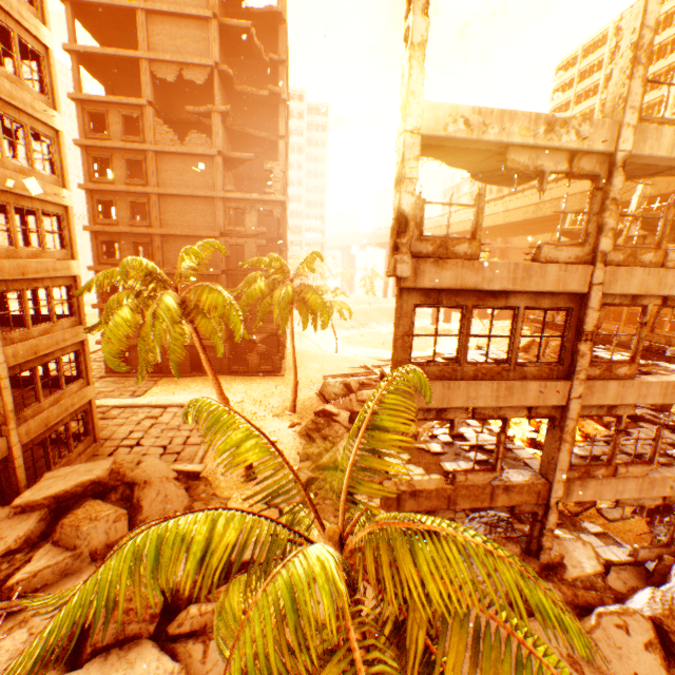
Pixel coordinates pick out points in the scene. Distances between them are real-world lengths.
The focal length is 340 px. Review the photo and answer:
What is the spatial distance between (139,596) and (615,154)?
11.4 metres

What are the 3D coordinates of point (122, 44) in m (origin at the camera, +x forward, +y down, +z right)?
(28.41, -24.63, -18.06)

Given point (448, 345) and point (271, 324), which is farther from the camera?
point (448, 345)

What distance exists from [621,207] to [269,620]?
137ft

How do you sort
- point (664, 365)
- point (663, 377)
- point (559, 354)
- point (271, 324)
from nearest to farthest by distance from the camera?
point (559, 354) < point (663, 377) < point (664, 365) < point (271, 324)

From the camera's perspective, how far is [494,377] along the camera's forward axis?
875 cm

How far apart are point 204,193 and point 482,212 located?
2557 centimetres

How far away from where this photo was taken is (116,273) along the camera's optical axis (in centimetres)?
1452

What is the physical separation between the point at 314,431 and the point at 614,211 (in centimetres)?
1598

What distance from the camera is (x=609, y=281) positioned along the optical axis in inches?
332

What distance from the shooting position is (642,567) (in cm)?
1083

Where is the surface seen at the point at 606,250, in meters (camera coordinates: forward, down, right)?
(8.19, -2.11, 6.54)

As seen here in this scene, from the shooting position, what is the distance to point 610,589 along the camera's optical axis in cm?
1007

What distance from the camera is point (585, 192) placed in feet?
100

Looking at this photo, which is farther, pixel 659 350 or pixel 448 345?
pixel 448 345

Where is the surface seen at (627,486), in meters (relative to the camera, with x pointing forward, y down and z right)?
(9.95, 4.40, 8.53)

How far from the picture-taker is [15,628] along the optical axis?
24.0 feet

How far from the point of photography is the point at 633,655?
8.11m

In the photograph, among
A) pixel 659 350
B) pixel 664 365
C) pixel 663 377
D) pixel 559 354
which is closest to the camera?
pixel 559 354

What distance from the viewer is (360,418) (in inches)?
173

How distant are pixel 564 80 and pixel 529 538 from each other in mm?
68529

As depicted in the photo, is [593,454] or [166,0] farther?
[166,0]

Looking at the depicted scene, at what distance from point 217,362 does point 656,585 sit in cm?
2946
